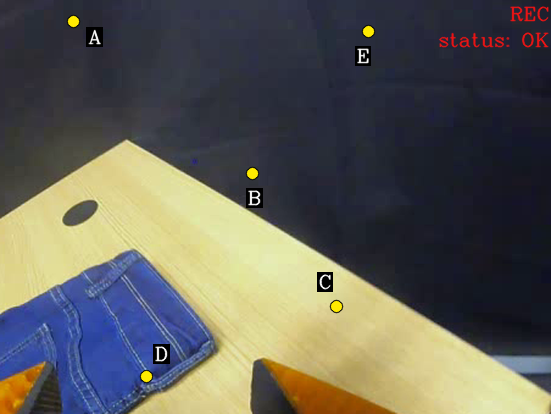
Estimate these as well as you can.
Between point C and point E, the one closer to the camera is point C.
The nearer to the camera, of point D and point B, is point D.
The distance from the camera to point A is 16.7 inches.
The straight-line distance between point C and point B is 15.5 inches.
